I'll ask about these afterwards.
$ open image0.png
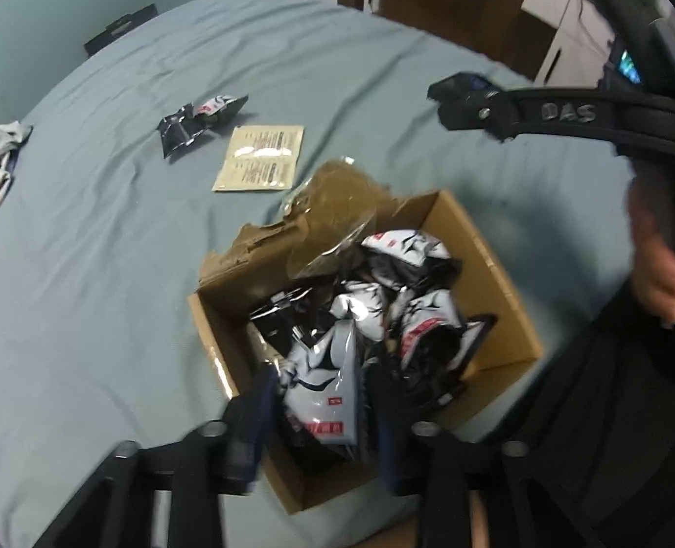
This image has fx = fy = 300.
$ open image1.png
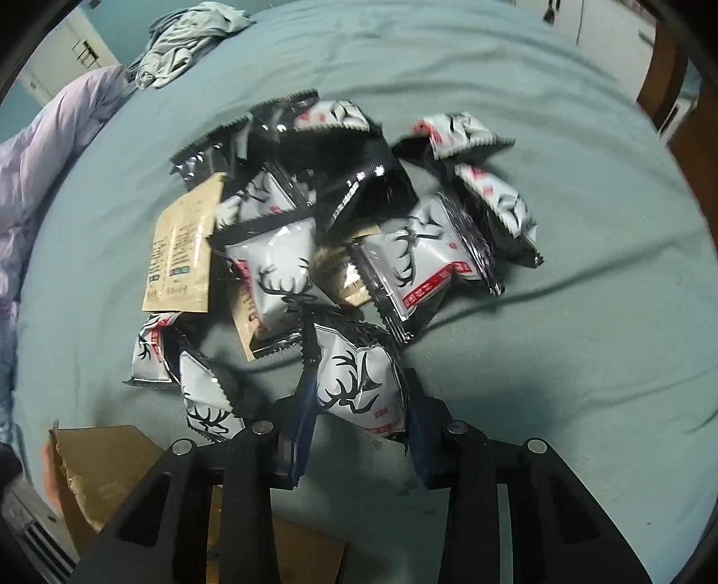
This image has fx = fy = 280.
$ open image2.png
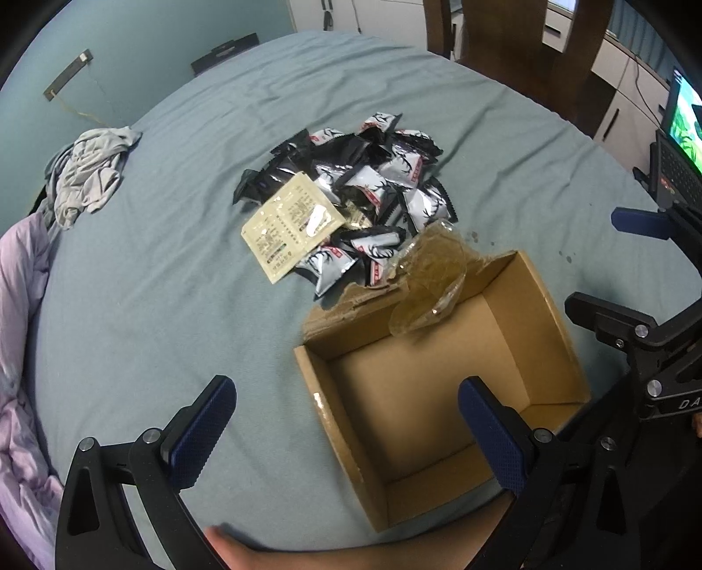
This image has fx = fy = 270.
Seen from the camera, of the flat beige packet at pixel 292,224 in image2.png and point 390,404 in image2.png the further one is the flat beige packet at pixel 292,224 in image2.png.
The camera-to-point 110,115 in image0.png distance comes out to 0.320 m.
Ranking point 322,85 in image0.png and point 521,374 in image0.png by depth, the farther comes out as point 322,85 in image0.png.
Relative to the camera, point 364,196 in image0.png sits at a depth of 0.171 m.
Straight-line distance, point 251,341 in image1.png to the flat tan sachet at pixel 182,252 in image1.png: 0.062 m.
